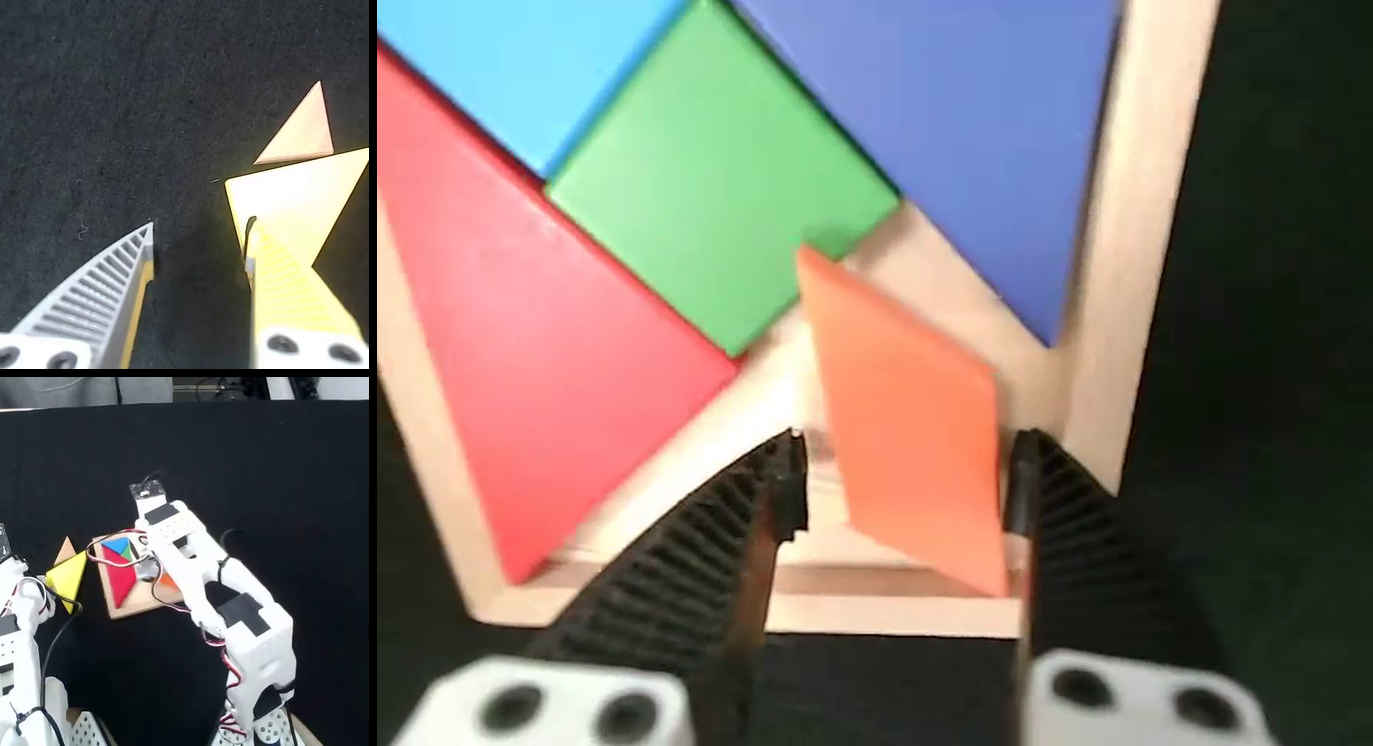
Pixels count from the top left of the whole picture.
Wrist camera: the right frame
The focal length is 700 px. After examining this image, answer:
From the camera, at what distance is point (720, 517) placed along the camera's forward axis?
0.104m

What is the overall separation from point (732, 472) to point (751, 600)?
0.023 metres

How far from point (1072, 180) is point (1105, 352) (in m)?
0.028

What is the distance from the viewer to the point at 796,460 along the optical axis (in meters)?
0.120

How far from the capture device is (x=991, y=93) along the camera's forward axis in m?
0.093

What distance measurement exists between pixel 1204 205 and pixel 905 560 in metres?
0.083

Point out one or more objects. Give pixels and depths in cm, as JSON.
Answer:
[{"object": "tilted orange parallelogram", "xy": [906, 443], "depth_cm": 12.1}, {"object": "red triangle", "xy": [550, 326], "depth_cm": 11.2}, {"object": "dark blue triangle", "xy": [984, 109], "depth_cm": 9.4}, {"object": "green square", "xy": [712, 193], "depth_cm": 10.0}, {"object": "square wooden tray", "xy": [1156, 233], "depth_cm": 10.2}]

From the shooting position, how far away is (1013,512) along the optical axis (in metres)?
0.118

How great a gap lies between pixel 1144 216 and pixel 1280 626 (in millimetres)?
95

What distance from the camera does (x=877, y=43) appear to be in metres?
0.091

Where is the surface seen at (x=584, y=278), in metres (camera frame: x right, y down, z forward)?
(-0.043, -0.013, 0.108)

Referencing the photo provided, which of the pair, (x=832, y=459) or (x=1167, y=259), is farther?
(x=832, y=459)

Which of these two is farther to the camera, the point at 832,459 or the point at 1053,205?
the point at 832,459

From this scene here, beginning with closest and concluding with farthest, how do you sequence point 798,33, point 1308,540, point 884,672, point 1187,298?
point 798,33 < point 1187,298 < point 1308,540 < point 884,672

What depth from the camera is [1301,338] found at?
0.372ft

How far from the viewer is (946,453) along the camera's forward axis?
12.1 cm

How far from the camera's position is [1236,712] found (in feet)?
0.235

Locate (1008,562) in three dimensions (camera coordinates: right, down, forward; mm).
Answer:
(27, 38, 135)
